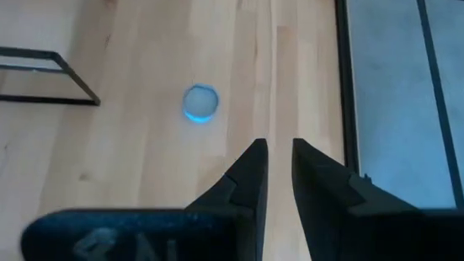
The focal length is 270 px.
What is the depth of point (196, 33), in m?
0.553
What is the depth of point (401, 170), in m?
1.550
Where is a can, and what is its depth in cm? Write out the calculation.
Position in the image: (200, 103)
Edge pixels: (200, 83), (200, 122)
Size in pixels = 122 - 83 = 39 px
Physical size ≈ 7.3 cm
Depth = focal length · physical size / size in pixels = 270 · 7.3 / 39 = 50.5 cm
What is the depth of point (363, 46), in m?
1.745
